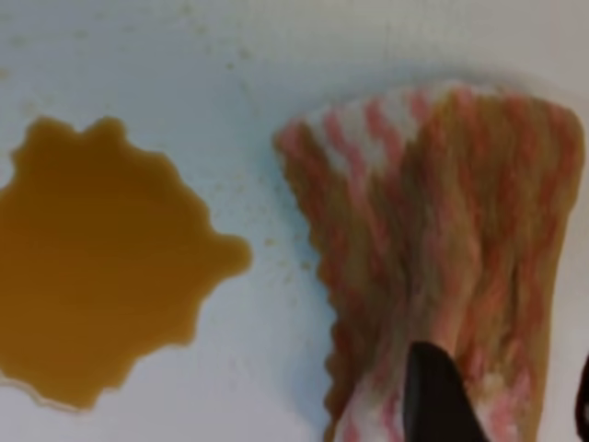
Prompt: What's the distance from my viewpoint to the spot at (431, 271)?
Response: approx. 156mm

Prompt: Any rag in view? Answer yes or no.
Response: yes

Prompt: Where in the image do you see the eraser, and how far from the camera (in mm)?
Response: I can't tell, because I don't see any eraser.

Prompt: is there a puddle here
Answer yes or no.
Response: yes

